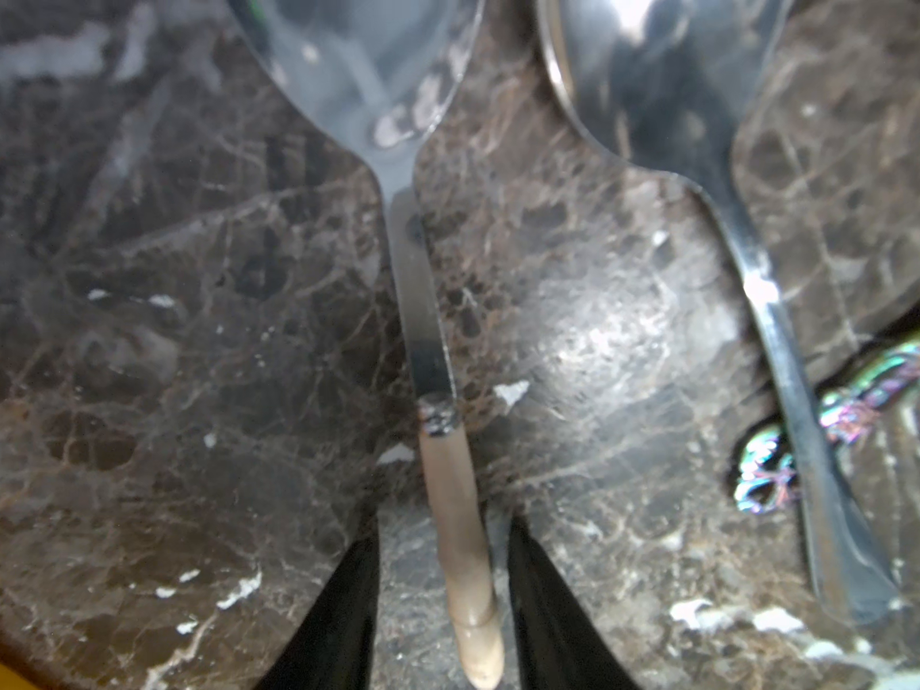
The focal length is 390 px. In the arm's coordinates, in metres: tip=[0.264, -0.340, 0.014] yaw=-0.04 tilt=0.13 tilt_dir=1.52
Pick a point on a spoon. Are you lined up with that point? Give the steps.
Spoon: at (652, 65)
Going straight down, the gripper lands at: (439, 554)
Error right in the picture: about 0.032 m
Error up in the picture: about 0.095 m
Picture right, in the arm's axes = (cos(yaw), sin(yaw)) = (cos(-0.04), sin(-0.04)) = (0.999, -0.040)
Picture up, in the arm's axes = (-sin(yaw), cos(yaw)) = (0.040, 0.999)
Move = error right * picture right + error up * picture up = 0.032 * (0.999, -0.040) + 0.095 * (0.040, 0.999) = (0.036, 0.094) m
Goal = tip + move = (0.264, -0.340) + (0.036, 0.094) = (0.300, -0.246) m
Distance to move = sqrt(0.036^2 + 0.094^2) = 0.101 m
Lined up (within 0.02 m)? 0.101 >= 0.02, so no
